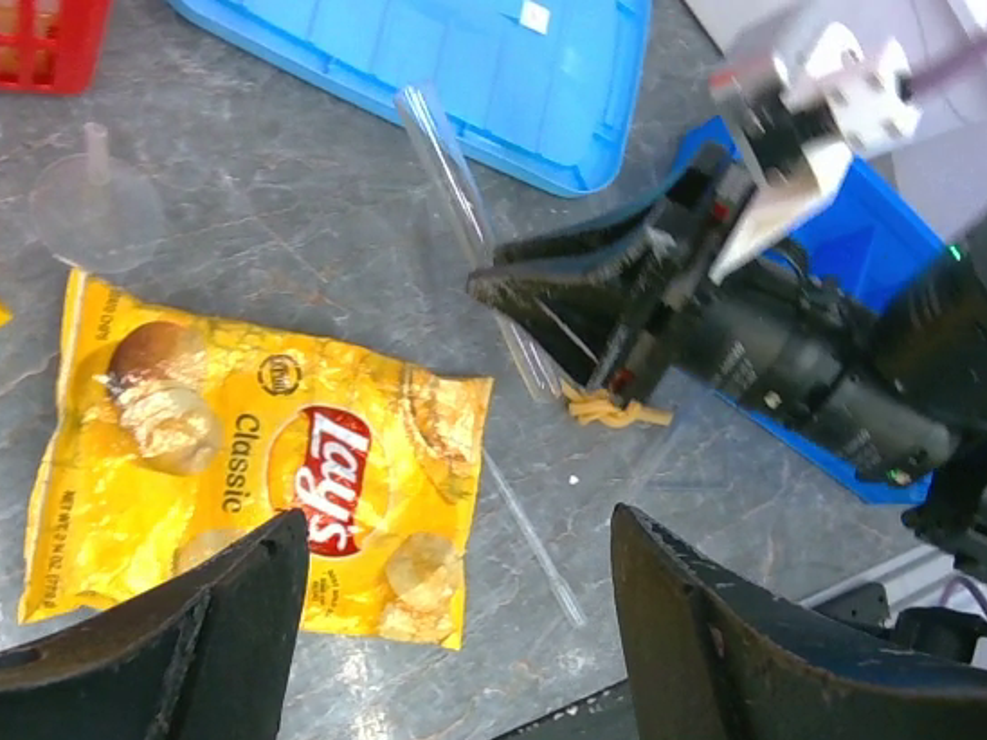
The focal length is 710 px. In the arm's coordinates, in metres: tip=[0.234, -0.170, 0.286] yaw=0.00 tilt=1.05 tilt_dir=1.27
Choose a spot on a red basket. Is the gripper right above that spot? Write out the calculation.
Red basket: at (26, 45)
Going straight down, the gripper lands at: (239, 519)
Offset right in the image ~ -0.108 m
Offset up in the image ~ 0.208 m
Image right, in the arm's axes = (cos(yaw), sin(yaw)) = (cos(0.00), sin(0.00)) = (1.000, 0.000)
Image up, in the arm's axes = (-sin(yaw), cos(yaw)) = (0.000, 1.000)
Move = offset right * image right + offset up * image up = -0.108 * (1.000, 0.000) + 0.208 * (0.000, 1.000) = (-0.108, 0.208) m
Target = tip + move = (0.234, -0.170) + (-0.108, 0.208) = (0.126, 0.038) m
Distance to move = sqrt((-0.108)**2 + 0.208**2) = 0.234 m
Lined up (within 0.02 m)? 0.234 >= 0.02, so no
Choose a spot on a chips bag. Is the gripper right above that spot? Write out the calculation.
Chips bag: at (200, 427)
Going straight down, the gripper lands at: (239, 519)
Offset right in the image ~ -0.024 m
Offset up in the image ~ 0.048 m
Image right, in the arm's axes = (cos(yaw), sin(yaw)) = (cos(0.00), sin(0.00)) = (1.000, 0.000)
Image up, in the arm's axes = (-sin(yaw), cos(yaw)) = (0.000, 1.000)
Move = offset right * image right + offset up * image up = -0.024 * (1.000, 0.000) + 0.048 * (0.000, 1.000) = (-0.024, 0.048) m
Target = tip + move = (0.234, -0.170) + (-0.024, 0.048) = (0.210, -0.122) m
Distance to move = sqrt((-0.024)**2 + 0.048**2) = 0.054 m
Lined up (within 0.02 m)? 0.054 >= 0.02, so no
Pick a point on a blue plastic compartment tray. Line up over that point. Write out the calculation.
Blue plastic compartment tray: at (537, 103)
Going straight down, the gripper lands at: (239, 519)
Offset right in the image ~ 0.194 m
Offset up in the image ~ 0.292 m
Image right, in the arm's axes = (cos(yaw), sin(yaw)) = (cos(0.00), sin(0.00)) = (1.000, 0.000)
Image up, in the arm's axes = (-sin(yaw), cos(yaw)) = (0.000, 1.000)
Move = offset right * image right + offset up * image up = 0.194 * (1.000, 0.000) + 0.292 * (0.000, 1.000) = (0.194, 0.292) m
Target = tip + move = (0.234, -0.170) + (0.194, 0.292) = (0.428, 0.122) m
Distance to move = sqrt(0.194**2 + 0.292**2) = 0.351 m
Already lined up (within 0.02 m)? 0.351 >= 0.02, so no
